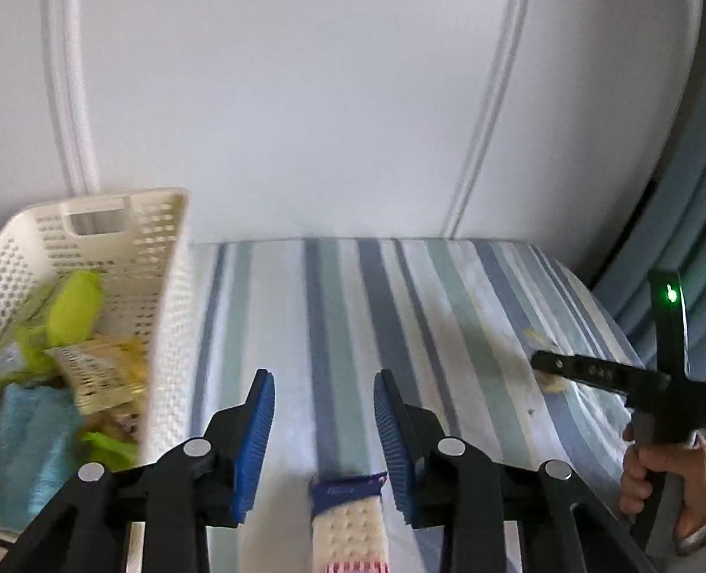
What distance separates the surface at (502,155) from the surface at (120,409)? Answer in a sentence.
Answer: The segment joining the surface at (502,155) and the surface at (120,409) has a length of 480mm.
Determine whether the surface at (383,273) is located at a distance greater than 600mm from the camera.
Answer: no
How much distance lies between the surface at (442,501) and the surface at (383,273), point to point? Answer in a sentence.
Answer: In the real scene, the surface at (442,501) and the surface at (383,273) are separated by 351mm, point to point.
Let me know the depth of the surface at (221,450). Answer in a sentence.
Answer: Measured from the camera, the surface at (221,450) is 72mm away.
